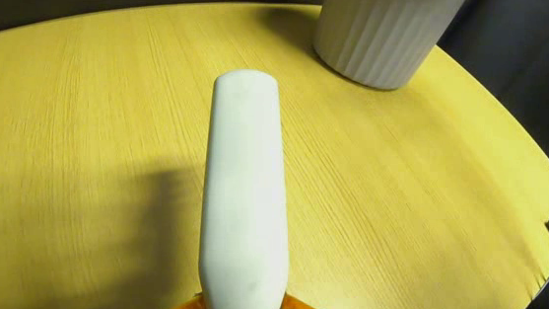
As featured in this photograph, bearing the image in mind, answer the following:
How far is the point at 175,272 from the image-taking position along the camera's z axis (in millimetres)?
214

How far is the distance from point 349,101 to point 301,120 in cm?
8.9

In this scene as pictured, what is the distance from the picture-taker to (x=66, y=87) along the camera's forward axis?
304mm

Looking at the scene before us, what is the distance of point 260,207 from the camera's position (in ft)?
0.36

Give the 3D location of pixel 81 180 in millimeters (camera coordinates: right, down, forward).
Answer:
(-171, 26, 242)

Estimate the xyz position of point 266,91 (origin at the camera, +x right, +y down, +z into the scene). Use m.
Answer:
(-0.003, -0.033, 0.142)

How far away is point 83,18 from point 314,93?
39.2cm

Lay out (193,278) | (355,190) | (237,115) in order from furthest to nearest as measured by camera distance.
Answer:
(355,190), (193,278), (237,115)

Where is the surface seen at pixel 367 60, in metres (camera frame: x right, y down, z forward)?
(0.125, -0.139, 0.389)

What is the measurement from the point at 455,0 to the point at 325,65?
0.22m

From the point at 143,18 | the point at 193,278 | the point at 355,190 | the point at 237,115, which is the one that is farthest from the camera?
the point at 143,18

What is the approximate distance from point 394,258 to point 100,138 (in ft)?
1.02

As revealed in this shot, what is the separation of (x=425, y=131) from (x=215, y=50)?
1.051 feet

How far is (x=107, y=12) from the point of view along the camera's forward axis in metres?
0.42

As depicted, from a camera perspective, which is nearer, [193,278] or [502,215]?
[193,278]

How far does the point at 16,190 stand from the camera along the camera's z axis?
213 millimetres

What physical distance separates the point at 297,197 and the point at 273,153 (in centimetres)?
17.2

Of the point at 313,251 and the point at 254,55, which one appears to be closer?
the point at 313,251

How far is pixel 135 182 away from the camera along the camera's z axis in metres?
0.26

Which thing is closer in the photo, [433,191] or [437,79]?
[433,191]

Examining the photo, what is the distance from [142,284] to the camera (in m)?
0.20

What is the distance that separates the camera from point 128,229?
0.23 m

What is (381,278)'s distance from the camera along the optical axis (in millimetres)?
251
